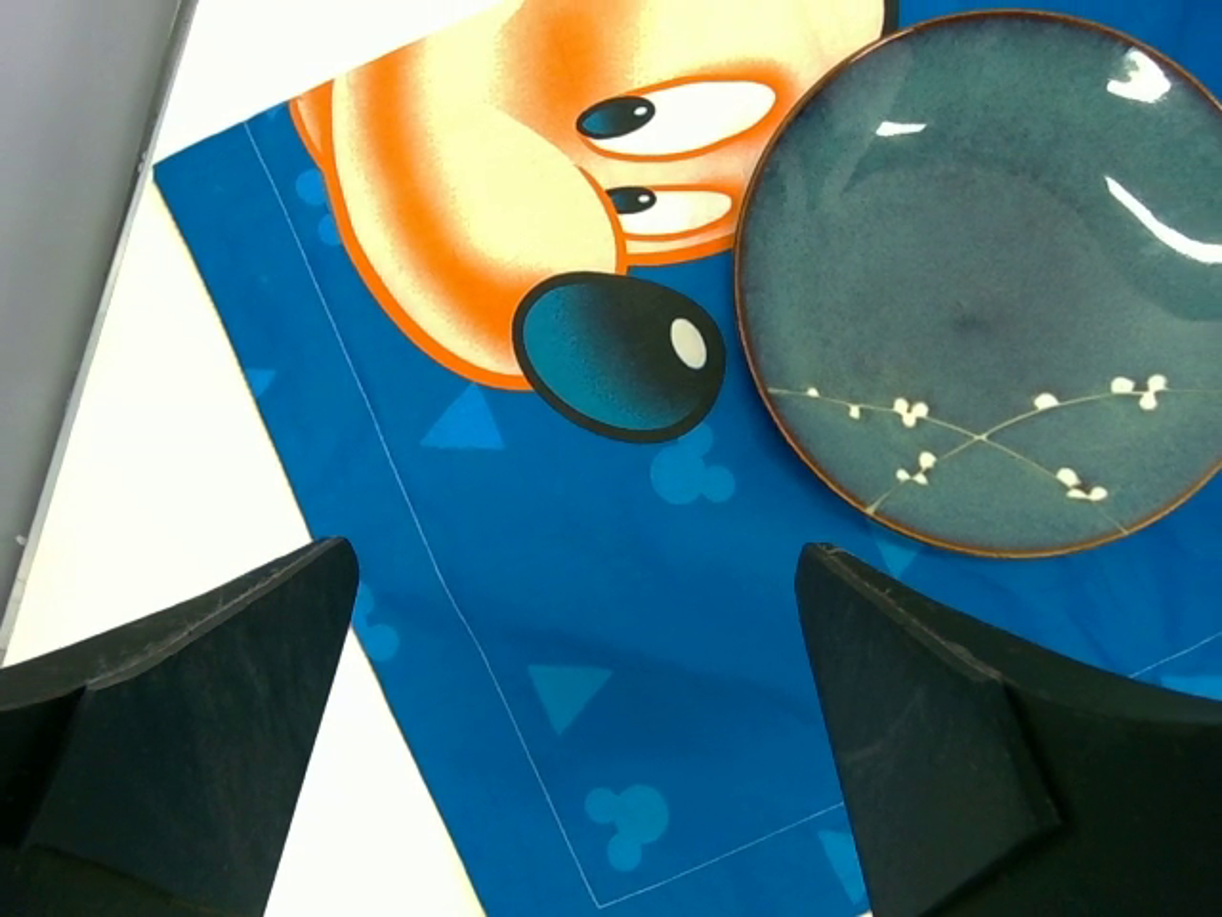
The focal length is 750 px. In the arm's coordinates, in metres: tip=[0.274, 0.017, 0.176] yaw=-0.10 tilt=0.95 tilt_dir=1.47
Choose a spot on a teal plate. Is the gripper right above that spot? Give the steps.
Teal plate: pixel (982, 230)
Spot straight below the gripper: (585, 539)
Offset right in the image ≈ 0.162 m
Offset up in the image ≈ 0.128 m
Image right, in the arm's axes = (cos(yaw), sin(yaw)) = (cos(-0.10), sin(-0.10)) = (0.995, -0.100)
Image up, in the arm's axes = (-sin(yaw), cos(yaw)) = (0.100, 0.995)
Move = offset right * image right + offset up * image up = 0.162 * (0.995, -0.100) + 0.128 * (0.100, 0.995) = (0.174, 0.111) m
Goal = tip + move = (0.274, 0.017) + (0.174, 0.111) = (0.448, 0.128) m
Distance to move = sqrt(0.174^2 + 0.111^2) = 0.206 m
Lined up (within 0.02 m)? 0.206 >= 0.02, so no
